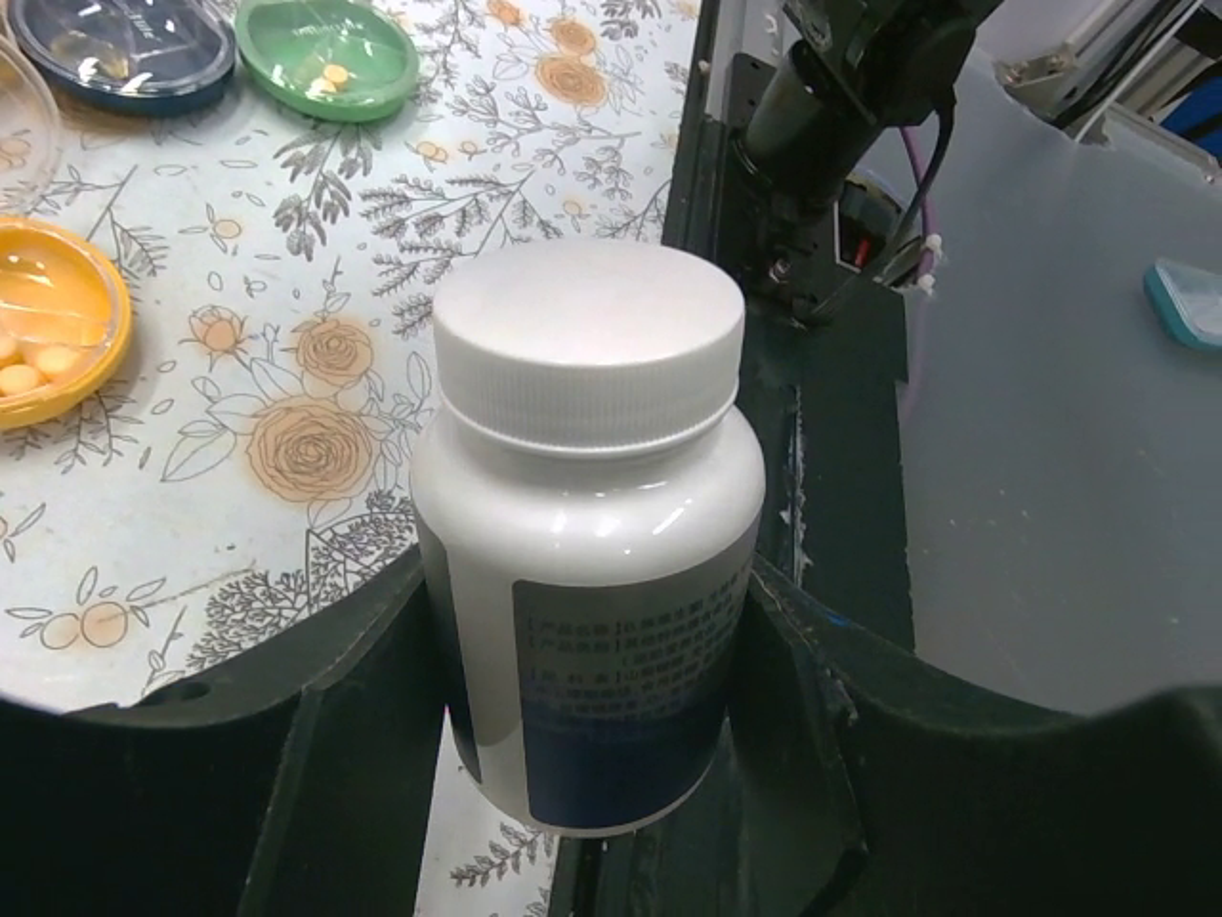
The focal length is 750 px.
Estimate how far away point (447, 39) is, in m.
0.375
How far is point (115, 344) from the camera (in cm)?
22.5
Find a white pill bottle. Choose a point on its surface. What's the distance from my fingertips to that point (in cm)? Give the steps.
Where the fingertips would meet: at (589, 556), depth ≈ 14.9 cm
White pill bottle: at (587, 463), depth ≈ 8.6 cm
Forward = object depth - fingertip depth = 8.6 - 14.9 = -6.3 cm
Right of the fingertips ≈ 0.0 cm
Down from the fingertips ≈ -1.8 cm
Straight-line distance = sqrt(forward^2 + right^2 + down^2) = sqrt((-6.3)^2 + 0.0^2 + (-1.8)^2) = 6.6 cm
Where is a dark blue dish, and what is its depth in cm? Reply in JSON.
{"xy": [155, 58], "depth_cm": 28.3}
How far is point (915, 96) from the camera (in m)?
0.329
